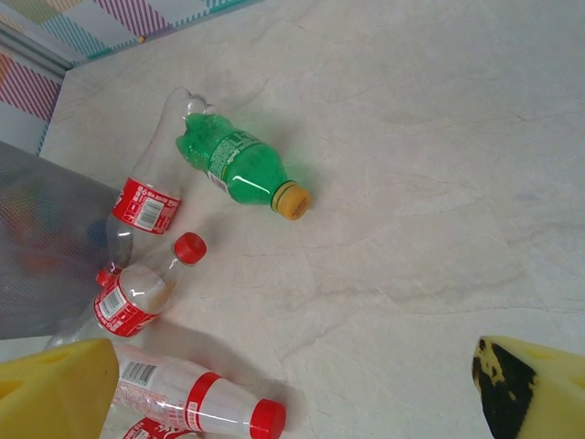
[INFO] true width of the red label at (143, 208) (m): 0.060
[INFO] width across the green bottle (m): 0.056
